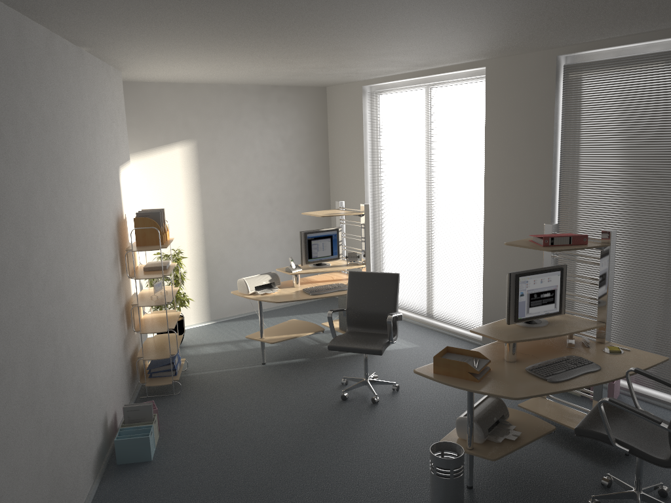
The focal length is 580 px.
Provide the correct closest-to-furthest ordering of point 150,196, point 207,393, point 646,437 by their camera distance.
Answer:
point 646,437 → point 207,393 → point 150,196

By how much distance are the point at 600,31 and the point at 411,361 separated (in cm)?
343

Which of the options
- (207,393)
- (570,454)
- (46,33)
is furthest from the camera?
(207,393)

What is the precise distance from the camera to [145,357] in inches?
208

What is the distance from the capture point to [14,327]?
2827mm

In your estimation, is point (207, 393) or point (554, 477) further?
point (207, 393)

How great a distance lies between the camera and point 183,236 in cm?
714

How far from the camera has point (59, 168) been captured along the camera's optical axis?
12.0 feet

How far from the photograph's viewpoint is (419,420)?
4.71m

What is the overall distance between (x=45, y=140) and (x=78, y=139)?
0.69m

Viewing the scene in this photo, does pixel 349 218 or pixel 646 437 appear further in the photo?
pixel 349 218

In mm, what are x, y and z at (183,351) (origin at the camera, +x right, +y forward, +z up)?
(-1703, 6497, -1117)

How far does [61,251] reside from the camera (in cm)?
358

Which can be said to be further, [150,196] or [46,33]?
[150,196]

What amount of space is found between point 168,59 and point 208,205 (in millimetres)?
2525

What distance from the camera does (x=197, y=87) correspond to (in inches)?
275

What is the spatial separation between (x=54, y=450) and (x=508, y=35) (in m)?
4.13

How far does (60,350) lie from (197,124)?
4.18m

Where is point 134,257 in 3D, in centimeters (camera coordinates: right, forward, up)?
(-188, 542, -5)

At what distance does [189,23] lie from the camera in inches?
141

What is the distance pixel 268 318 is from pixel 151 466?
11.5 feet

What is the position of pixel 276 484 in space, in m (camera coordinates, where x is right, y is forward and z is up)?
(-0.40, 3.89, -1.57)

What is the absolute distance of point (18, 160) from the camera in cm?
300
